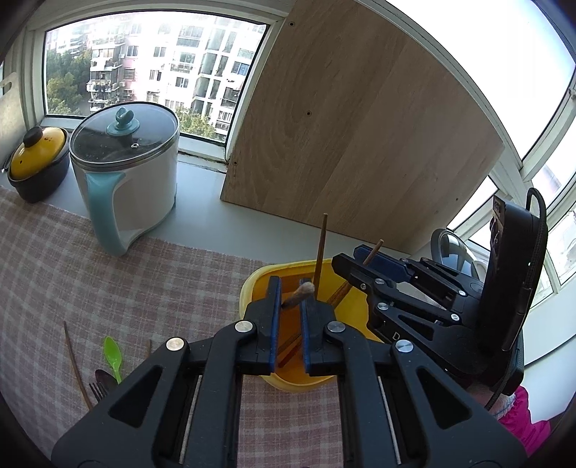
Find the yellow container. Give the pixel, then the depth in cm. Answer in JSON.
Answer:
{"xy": [354, 309], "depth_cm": 24.4}

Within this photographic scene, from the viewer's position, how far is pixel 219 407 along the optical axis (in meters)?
0.040

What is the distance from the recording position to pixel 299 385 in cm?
14.0

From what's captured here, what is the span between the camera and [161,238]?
1.016ft

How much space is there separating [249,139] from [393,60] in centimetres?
26.8

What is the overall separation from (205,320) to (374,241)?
41.2 cm

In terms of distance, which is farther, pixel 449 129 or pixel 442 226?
pixel 442 226

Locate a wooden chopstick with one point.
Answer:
[298,295]

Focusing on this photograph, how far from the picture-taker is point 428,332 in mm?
96

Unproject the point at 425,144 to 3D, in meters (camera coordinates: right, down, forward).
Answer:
(0.257, -0.155, 0.339)

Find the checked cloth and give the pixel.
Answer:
(72,274)

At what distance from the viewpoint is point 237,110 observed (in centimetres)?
39.8

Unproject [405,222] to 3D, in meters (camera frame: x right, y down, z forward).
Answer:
(0.273, -0.012, 0.472)

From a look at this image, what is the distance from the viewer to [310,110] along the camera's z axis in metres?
0.303

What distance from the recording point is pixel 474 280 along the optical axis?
0.479 ft

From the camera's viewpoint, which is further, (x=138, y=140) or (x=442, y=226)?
(x=442, y=226)

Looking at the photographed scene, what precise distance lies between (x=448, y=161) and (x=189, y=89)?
0.559 m

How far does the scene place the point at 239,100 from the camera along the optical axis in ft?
1.266

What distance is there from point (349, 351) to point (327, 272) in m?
0.173
